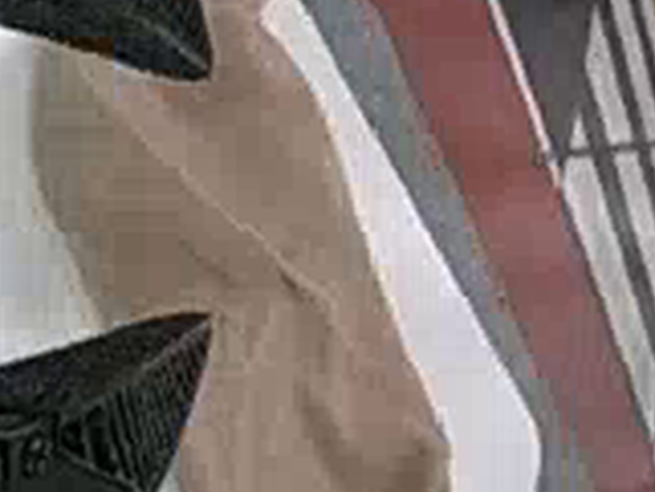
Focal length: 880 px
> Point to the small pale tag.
small pale tag not found
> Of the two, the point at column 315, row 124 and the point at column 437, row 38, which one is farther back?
the point at column 437, row 38
